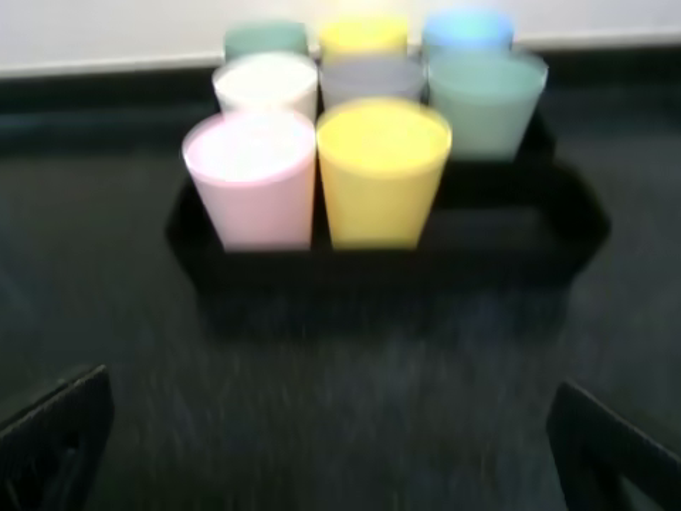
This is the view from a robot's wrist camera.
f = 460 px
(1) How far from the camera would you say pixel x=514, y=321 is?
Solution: 276 mm.
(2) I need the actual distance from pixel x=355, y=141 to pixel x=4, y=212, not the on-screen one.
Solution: 304 mm.
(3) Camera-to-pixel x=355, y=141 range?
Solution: 278 mm.
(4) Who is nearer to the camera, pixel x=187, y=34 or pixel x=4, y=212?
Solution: Pixel x=4, y=212.
